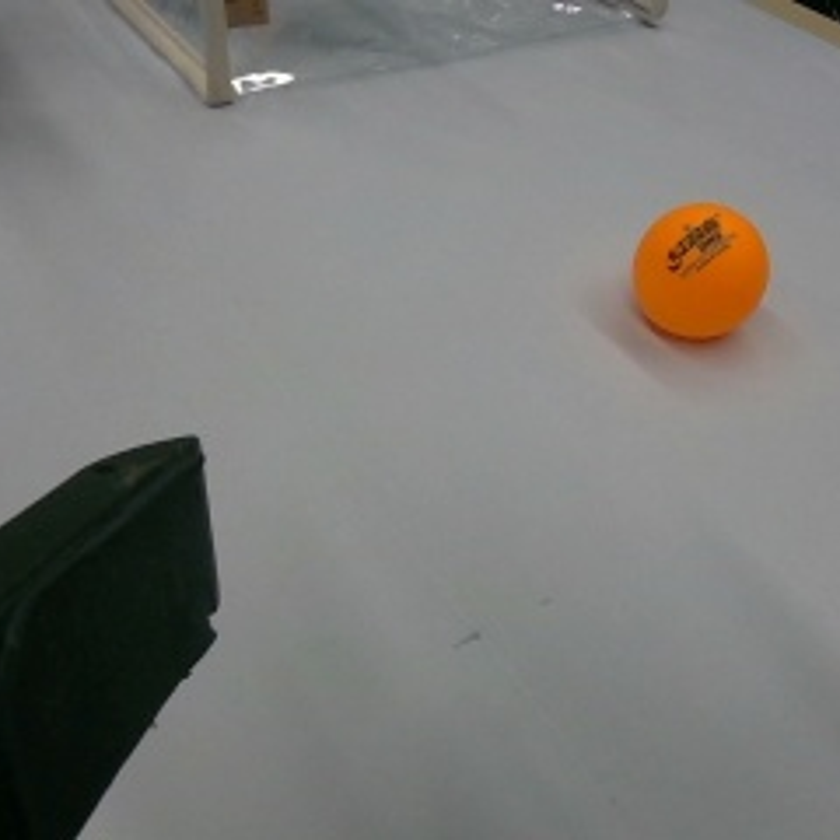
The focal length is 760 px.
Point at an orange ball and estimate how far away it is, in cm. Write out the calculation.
Location: (701, 267)
Edge pixels: (635, 271), (768, 271)
Span in pixels = 768 - 635 = 133 px
Real span ≈ 3.8 cm
Distance from the camera = focal length * real span / span in pixels = 760 * 3.8 / 133 = 21.7 cm
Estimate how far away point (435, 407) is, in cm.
20.5
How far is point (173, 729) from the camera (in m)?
0.14
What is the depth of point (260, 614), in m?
0.16
